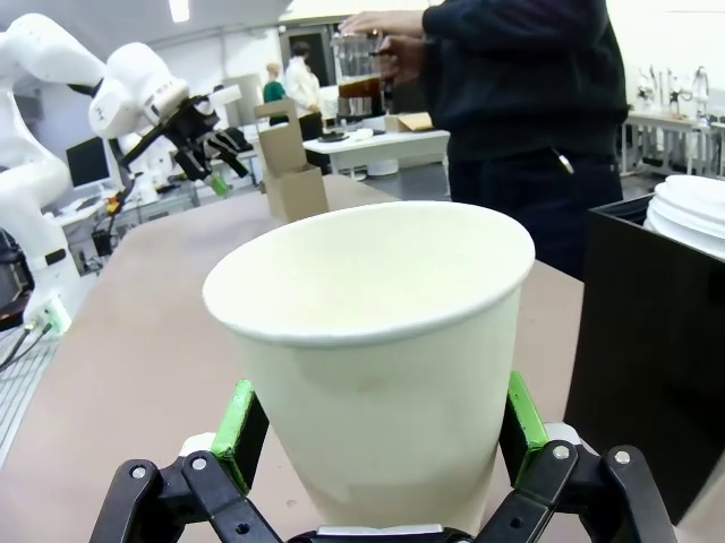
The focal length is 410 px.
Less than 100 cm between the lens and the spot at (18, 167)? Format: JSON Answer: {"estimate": true}
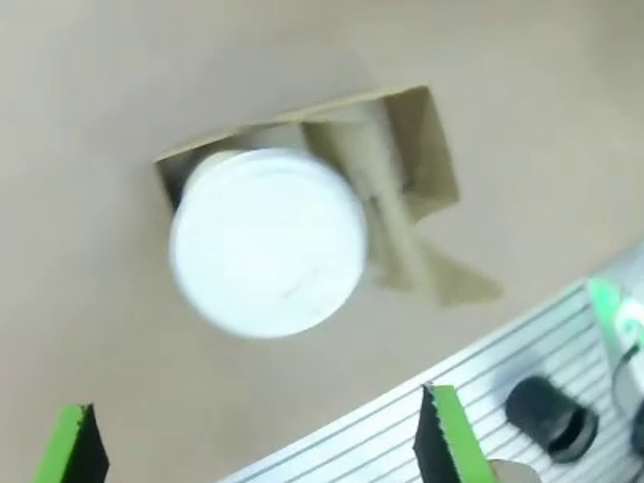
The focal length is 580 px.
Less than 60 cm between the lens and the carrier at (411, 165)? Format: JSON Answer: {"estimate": true}
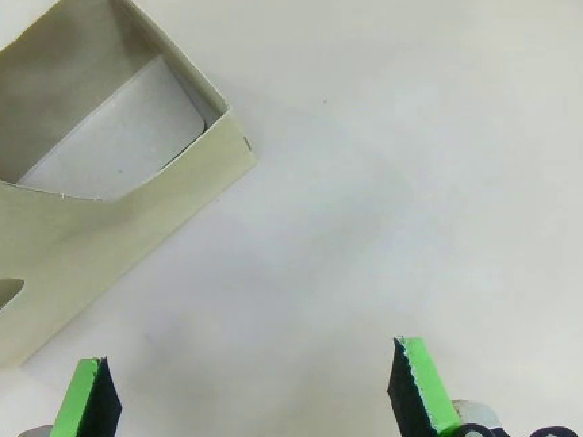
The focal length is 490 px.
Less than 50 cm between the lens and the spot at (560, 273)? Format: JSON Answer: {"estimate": true}
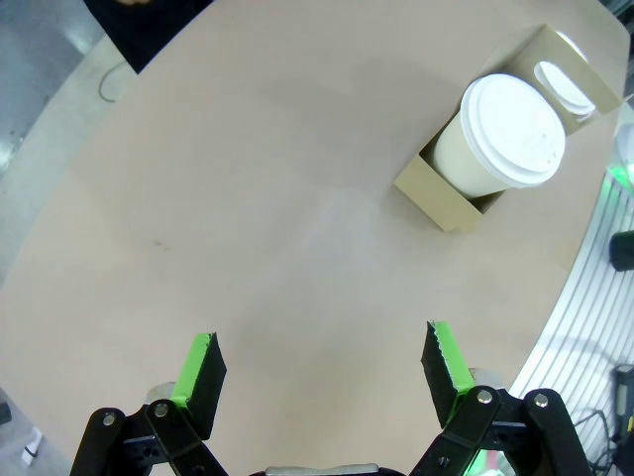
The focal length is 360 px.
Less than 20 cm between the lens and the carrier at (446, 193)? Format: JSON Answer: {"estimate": false}
